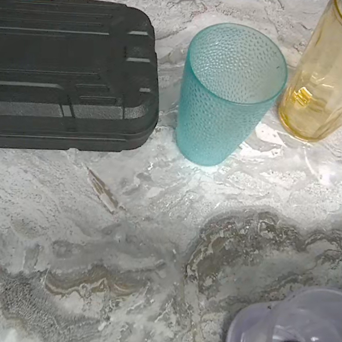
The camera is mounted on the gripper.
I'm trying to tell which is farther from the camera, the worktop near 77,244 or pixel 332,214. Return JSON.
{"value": "pixel 332,214"}
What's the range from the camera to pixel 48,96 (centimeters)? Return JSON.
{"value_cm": 30}
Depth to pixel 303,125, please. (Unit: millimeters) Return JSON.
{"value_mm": 386}
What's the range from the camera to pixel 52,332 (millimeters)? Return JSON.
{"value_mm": 287}
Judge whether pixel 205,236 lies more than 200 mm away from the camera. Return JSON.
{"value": true}
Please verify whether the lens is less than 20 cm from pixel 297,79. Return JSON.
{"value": false}
